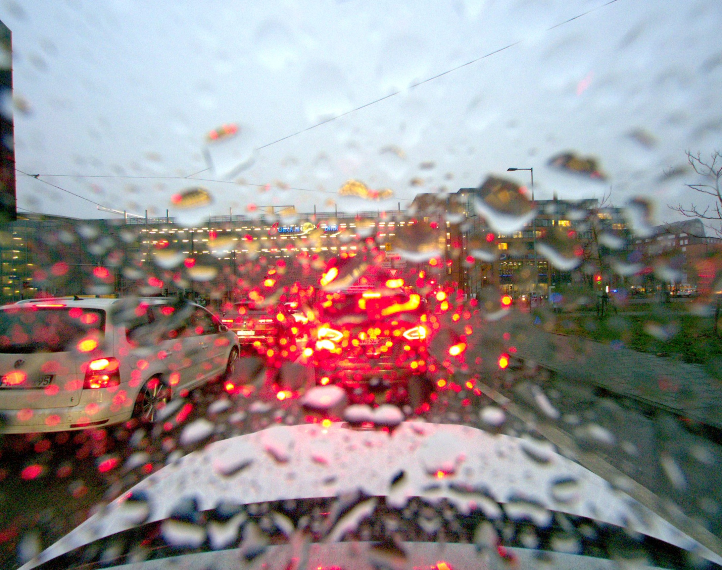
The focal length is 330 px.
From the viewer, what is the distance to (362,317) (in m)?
4.85

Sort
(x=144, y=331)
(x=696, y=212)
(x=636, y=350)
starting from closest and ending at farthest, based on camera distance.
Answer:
(x=144, y=331) < (x=636, y=350) < (x=696, y=212)

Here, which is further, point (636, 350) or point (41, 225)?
point (636, 350)

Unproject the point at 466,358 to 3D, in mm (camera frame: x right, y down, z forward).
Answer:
(2668, 1857, 8197)

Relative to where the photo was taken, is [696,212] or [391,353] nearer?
[391,353]

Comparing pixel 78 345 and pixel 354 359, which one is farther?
pixel 354 359

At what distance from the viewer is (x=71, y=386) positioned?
3321 mm

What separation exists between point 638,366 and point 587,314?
45.7ft

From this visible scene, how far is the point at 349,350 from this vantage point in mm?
4762

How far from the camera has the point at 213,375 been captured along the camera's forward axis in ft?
18.6

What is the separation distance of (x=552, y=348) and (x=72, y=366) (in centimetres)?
946

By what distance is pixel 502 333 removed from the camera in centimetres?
1185

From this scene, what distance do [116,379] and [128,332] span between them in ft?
1.67

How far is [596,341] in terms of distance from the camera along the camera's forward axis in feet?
29.4

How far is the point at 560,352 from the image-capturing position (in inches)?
313

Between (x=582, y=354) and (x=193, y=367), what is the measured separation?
319 inches

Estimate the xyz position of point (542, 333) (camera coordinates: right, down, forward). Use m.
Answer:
(6.14, 1.63, 10.91)

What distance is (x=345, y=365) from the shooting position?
4.68 metres

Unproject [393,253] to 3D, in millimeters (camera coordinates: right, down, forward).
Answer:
(2673, -2614, 27345)

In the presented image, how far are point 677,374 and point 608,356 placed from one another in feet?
5.44

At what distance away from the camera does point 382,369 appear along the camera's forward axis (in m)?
4.74

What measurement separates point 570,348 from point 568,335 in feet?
7.52

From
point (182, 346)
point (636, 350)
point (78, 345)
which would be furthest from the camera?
point (636, 350)
